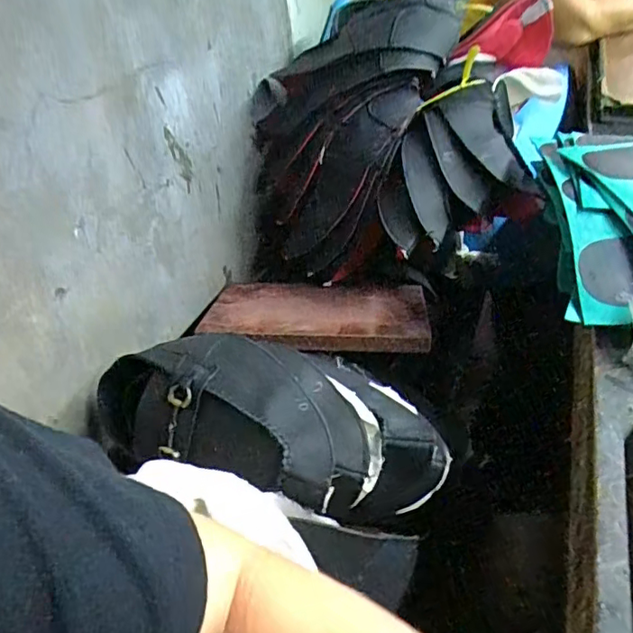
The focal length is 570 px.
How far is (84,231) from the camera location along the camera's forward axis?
57.2cm

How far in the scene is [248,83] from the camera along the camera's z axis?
83.4 centimetres

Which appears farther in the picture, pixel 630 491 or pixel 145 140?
pixel 145 140

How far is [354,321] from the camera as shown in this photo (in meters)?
0.692

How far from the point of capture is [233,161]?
2.639 ft

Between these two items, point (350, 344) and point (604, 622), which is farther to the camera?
point (350, 344)

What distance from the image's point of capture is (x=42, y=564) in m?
0.181

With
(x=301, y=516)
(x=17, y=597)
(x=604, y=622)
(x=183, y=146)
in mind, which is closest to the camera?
(x=17, y=597)

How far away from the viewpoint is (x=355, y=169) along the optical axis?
2.450 feet

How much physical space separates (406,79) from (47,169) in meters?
0.452

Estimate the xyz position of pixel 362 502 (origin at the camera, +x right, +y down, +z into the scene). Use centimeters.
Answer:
(4.0, 16.1, 49.2)

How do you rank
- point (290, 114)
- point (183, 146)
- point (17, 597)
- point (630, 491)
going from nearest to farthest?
point (17, 597) < point (630, 491) < point (183, 146) < point (290, 114)

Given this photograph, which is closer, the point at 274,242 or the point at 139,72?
the point at 139,72

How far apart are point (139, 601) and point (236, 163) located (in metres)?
0.690

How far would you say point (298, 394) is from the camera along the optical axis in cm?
51.0

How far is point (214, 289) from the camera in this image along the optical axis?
2.641 ft

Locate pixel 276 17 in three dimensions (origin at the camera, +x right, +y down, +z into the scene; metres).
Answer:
(-0.062, -0.462, 0.882)

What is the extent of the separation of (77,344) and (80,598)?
1.426ft

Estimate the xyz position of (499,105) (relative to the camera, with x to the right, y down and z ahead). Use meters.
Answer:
(0.237, -0.272, 0.737)

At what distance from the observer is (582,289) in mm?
483

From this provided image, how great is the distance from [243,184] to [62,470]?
0.686 metres

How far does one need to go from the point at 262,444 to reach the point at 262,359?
91 millimetres
